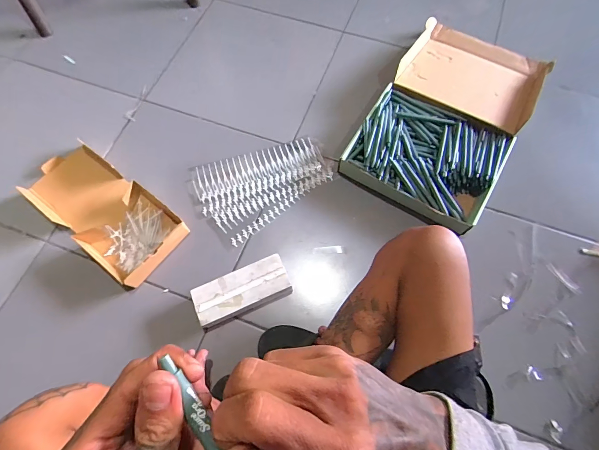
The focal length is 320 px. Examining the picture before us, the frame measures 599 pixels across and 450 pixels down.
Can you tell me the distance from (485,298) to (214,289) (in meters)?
0.554

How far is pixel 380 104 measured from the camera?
0.725 m

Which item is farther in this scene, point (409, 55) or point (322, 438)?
point (409, 55)

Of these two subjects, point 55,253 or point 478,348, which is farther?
point 55,253

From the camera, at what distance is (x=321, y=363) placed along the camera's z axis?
0.586 feet

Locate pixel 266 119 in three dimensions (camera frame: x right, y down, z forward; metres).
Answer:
(-0.082, -0.259, 0.788)

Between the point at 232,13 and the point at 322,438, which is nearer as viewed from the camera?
the point at 322,438

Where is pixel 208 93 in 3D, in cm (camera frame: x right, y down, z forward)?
(-23.0, -33.1, 81.0)

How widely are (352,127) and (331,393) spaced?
671 mm

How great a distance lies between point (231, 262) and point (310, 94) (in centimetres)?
45.8

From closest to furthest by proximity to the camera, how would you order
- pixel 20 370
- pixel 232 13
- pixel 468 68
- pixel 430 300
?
1. pixel 430 300
2. pixel 20 370
3. pixel 468 68
4. pixel 232 13

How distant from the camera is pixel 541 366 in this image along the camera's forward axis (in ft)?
1.876

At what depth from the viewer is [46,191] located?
700 millimetres

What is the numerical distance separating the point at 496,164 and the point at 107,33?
100.1 cm

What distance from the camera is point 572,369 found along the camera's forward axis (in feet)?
1.796

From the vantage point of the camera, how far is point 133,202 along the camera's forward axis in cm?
69.9

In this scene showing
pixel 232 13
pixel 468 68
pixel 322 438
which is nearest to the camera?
pixel 322 438

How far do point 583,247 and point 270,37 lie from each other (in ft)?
2.882

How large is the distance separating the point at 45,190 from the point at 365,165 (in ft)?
2.284

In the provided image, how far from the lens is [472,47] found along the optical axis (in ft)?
2.639

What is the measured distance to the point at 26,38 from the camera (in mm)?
832

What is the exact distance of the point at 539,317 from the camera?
0.598 m

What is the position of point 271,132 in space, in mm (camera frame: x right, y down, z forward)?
(-68, -221, 769)
